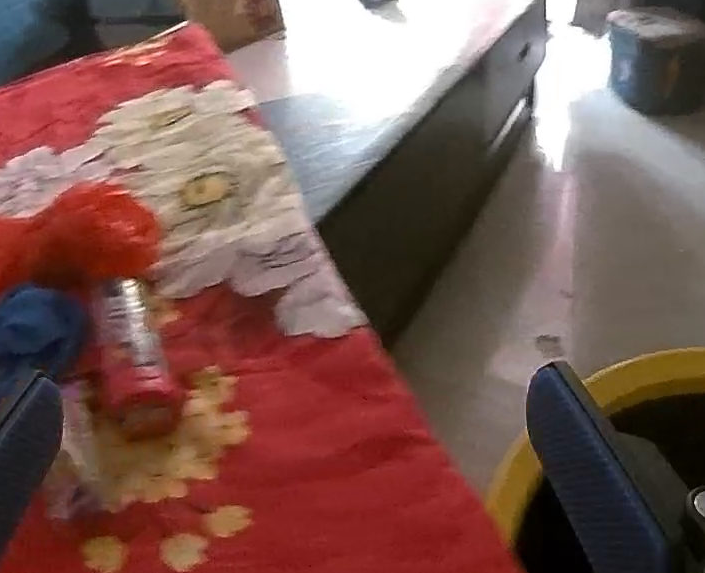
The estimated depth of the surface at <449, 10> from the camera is 112.8 centimetres.
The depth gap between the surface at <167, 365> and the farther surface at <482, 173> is 94.1 centimetres.
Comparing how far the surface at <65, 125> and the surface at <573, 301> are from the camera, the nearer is the surface at <65, 125>.
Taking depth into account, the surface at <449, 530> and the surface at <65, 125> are 49.9 centimetres apart.
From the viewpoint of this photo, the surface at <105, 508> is 22.3 centimetres away.
